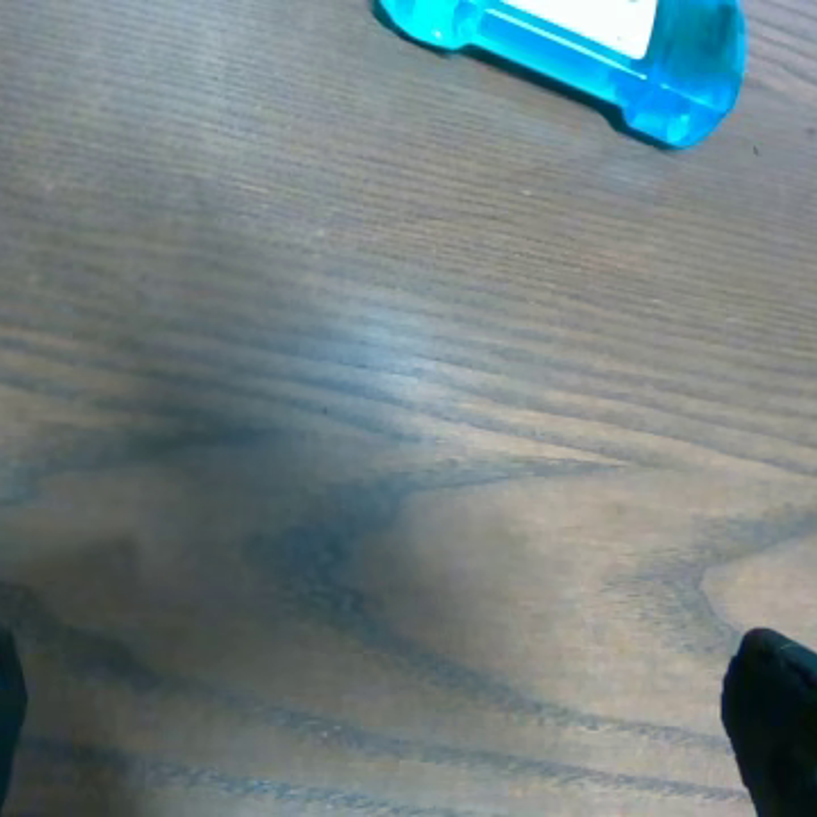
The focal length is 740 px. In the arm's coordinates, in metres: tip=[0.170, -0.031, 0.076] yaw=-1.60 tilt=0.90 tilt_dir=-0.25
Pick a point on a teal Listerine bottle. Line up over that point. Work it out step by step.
Teal Listerine bottle: at (647, 53)
Where the gripper would land: (261, 699)
Error right in the picture ≈ 0.113 m
Error up in the picture ≈ 0.205 m
Picture right, in the arm's axes = (cos(yaw), sin(yaw)) = (cos(-1.60), sin(-1.60)) = (-0.029, -1.000)
Picture up, in the arm's axes = (-sin(yaw), cos(yaw)) = (1.000, -0.029)
Move = error right × picture right + error up × picture up = 0.113 × (-0.029, -1.000) + 0.205 × (1.000, -0.029) = (0.202, -0.119) m
Target = tip + move = (0.170, -0.031) + (0.202, -0.119) = (0.372, -0.150) m
Length of the move = √(0.202² + (-0.119)²) = 0.234 m
Lined up already (within 0.02 m)? 0.234 ≥ 0.02, so no
